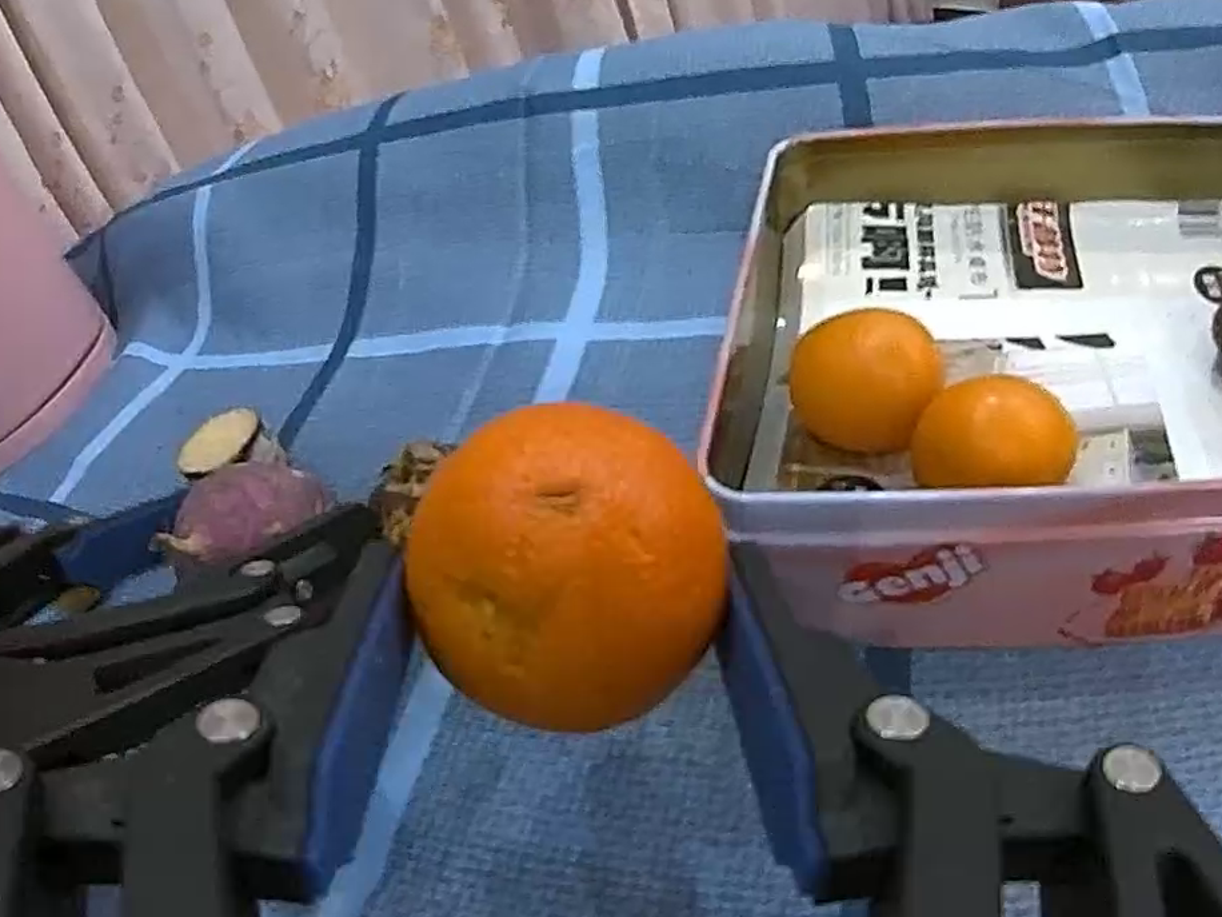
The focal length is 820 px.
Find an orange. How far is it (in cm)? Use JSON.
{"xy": [566, 565], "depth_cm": 9.6}
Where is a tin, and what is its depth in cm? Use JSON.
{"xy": [1114, 538], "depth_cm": 12.0}
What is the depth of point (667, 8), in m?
1.458
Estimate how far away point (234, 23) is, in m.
0.969
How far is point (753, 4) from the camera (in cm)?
168.0
